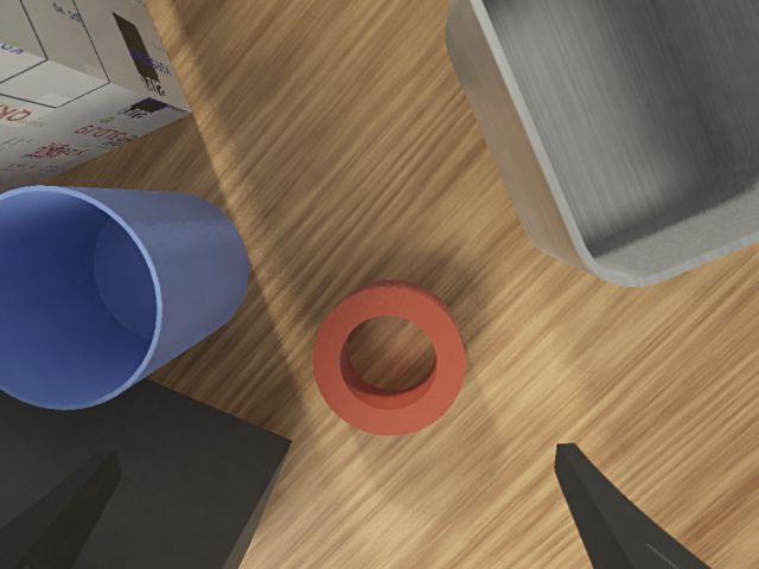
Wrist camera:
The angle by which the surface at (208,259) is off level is 89°.
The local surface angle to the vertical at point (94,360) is 1°.
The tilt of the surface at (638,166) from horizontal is 0°.
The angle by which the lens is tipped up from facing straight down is 10°.
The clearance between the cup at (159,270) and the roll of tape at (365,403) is 31 millimetres.
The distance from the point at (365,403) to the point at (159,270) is 82 millimetres.
